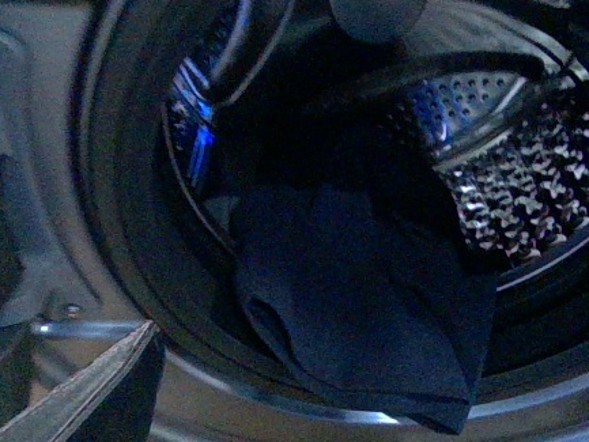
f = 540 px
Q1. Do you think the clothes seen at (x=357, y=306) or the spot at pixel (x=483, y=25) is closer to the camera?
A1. clothes seen at (x=357, y=306)

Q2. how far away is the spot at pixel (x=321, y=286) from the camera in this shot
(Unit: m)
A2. 0.402

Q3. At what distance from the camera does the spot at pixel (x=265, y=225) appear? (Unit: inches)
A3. 17.2

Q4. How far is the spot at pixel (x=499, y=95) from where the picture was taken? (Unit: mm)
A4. 719

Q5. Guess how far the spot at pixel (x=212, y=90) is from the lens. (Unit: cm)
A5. 68.2

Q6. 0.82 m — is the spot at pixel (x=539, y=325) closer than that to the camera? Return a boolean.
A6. True

